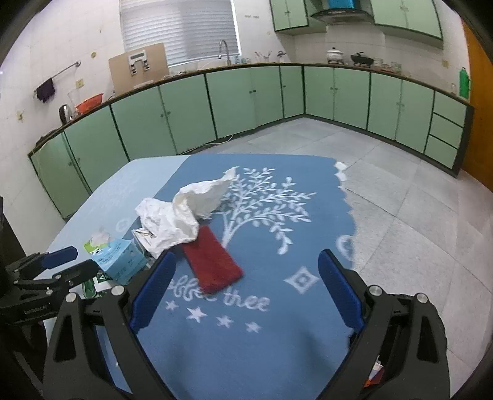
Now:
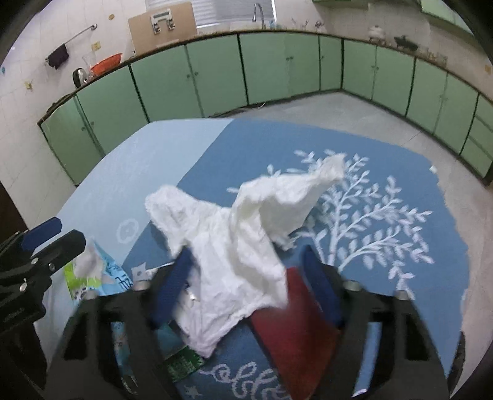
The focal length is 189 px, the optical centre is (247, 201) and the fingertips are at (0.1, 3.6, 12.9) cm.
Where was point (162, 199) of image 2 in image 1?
[143, 203]
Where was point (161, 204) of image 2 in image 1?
[142, 205]
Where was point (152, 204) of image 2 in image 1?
[138, 207]
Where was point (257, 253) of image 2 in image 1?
[184, 216]
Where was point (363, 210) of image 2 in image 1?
[259, 198]
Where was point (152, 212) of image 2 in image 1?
[137, 210]
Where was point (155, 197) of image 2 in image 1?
[140, 204]
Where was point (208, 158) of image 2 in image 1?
[171, 181]
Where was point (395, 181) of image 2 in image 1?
[291, 179]
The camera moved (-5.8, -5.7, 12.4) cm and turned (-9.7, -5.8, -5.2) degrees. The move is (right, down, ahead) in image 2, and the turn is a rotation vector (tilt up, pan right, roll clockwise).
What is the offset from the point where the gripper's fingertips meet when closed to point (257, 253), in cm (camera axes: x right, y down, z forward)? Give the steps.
In image 1: (184, 216)
Lens distortion: small
Corrected for the turn = (184, 216) rotated by (9.7, 5.8, 5.2) degrees = (205, 179)
Shift in y = 179 - 253 = -74 px
Pixels from centre = 179 - 201 = -22 px
Depth = (focal length * move down - pixels from centre * move ahead) / shift = (189 * (-5.7) - (-22) * 12.4) / (-74) = (-1077.3 - (-272.8)) / (-74) = -804.5 / (-74) = 10.9 cm
Right of the camera = (x - centre x) * depth / focal length = (257 - 247) * 10.9 / 189 = 0.6 cm
Down from the camera = (y - centre y) * depth / focal length = (253 - 201) * 10.9 / 189 = 3.0 cm
From the fingertips = (right, down, depth) - fingertips = (0.6, 3.0, 10.9) - (0.1, 3.6, 12.9) = (0.5, -0.6, -2.0) cm
Would closing now pinch that exact spot? maybe
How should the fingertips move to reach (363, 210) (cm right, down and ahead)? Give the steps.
In image 1: (259, 198)
Lens distortion: too large to triangulate
Estimated depth ≈ 15.0 cm
Right of the camera ≈ 10.6 cm
Down from the camera ≈ 0.9 cm
From the fingertips = (right, down, depth) - fingertips = (10.6, 0.9, 15.0) - (0.1, 3.6, 12.9) = (10.5, -2.7, 2.1) cm
Would closing now pinch that exact spot? no
